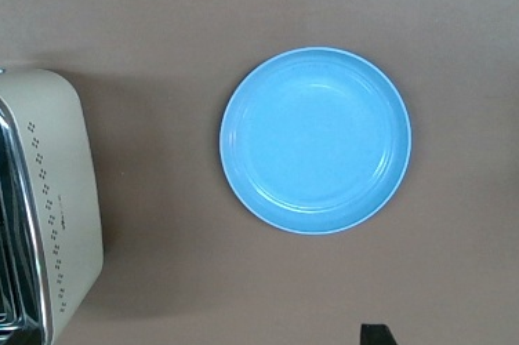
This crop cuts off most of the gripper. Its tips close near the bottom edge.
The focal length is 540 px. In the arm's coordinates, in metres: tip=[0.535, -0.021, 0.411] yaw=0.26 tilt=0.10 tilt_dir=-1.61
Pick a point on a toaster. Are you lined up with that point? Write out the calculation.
Toaster: at (57, 198)
Where the gripper would land: (240, 122)
Offset right in the picture: about -0.156 m
Offset up in the picture: about -0.045 m
Picture right, in the arm's axes = (cos(yaw), sin(yaw)) = (cos(0.26), sin(0.26)) = (0.966, 0.257)
Picture up, in the arm's axes = (-sin(yaw), cos(yaw)) = (-0.257, 0.966)
Move = offset right * picture right + offset up * picture up = -0.156 * (0.966, 0.257) + (-0.045) * (-0.257, 0.966) = (-0.139, -0.084) m
Goal = tip + move = (0.535, -0.021) + (-0.139, -0.084) = (0.396, -0.105) m
Length of the move = sqrt((-0.139)^2 + (-0.084)^2) = 0.162 m
Lined up (within 0.02 m)? 0.162 >= 0.02, so no
